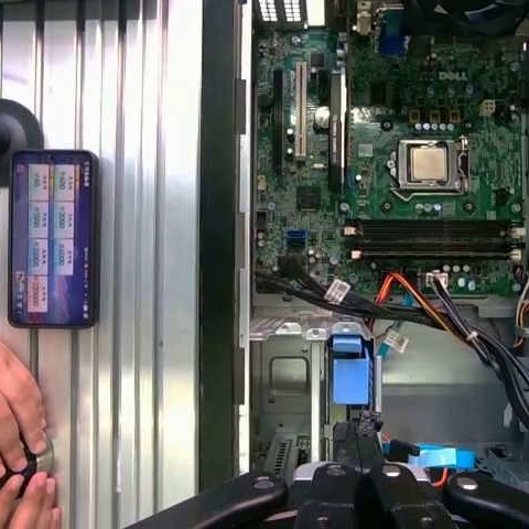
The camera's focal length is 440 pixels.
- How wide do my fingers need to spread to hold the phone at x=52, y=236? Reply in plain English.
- The phone at x=52, y=236: about 8.2 centimetres.
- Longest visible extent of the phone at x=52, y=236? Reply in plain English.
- I'd put the phone at x=52, y=236 at 16.5 centimetres.
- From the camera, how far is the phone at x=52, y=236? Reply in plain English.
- 40.1 centimetres or so.
